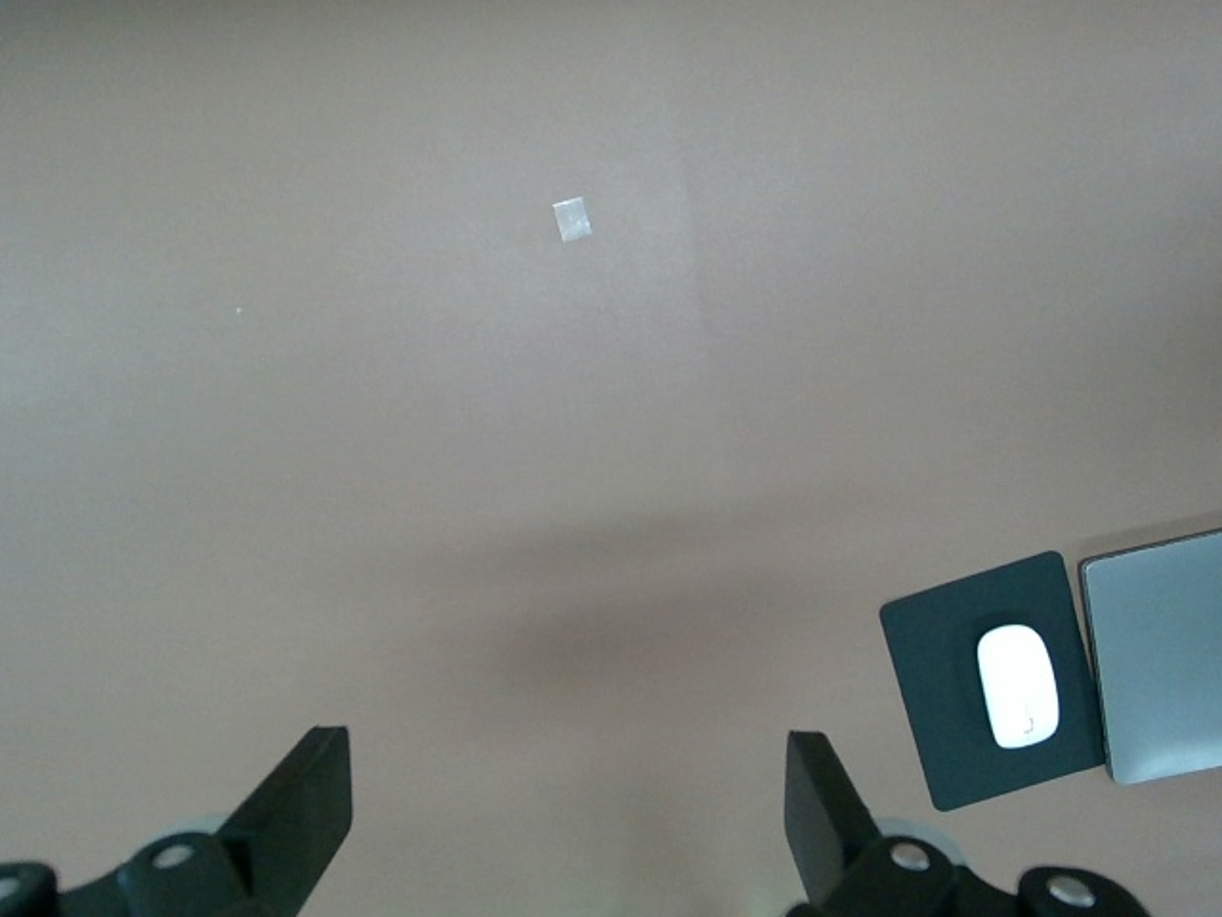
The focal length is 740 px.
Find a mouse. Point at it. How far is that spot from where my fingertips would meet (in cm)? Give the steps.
Where the fingertips would meet: pixel (570, 746), depth: about 16.4 cm
Mouse: pixel (1012, 654), depth: about 62.0 cm
Forward = object depth - fingertip depth = 62.0 - 16.4 = 45.6 cm
Right of the fingertips: about 34.4 cm
Down from the fingertips: about 9.6 cm
Straight-line distance = sqrt(forward^2 + right^2 + down^2) = sqrt(45.6^2 + 34.4^2 + 9.6^2) = 57.9 cm
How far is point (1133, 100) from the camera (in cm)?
56.6
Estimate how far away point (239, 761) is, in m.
0.656
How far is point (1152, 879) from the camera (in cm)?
66.9
